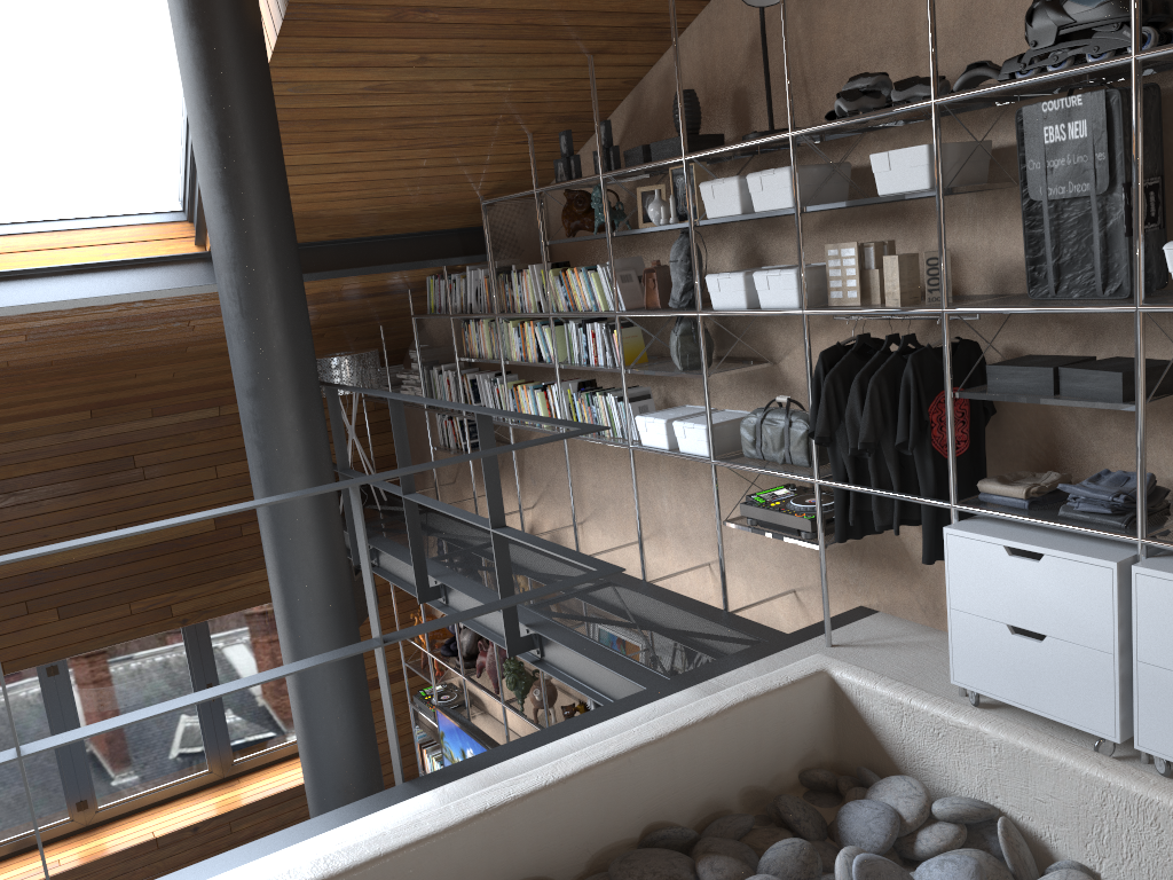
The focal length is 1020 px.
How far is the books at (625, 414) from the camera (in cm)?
468.3
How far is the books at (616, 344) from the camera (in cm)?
461.8
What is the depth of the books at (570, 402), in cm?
495.9
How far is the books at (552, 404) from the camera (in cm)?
511.0
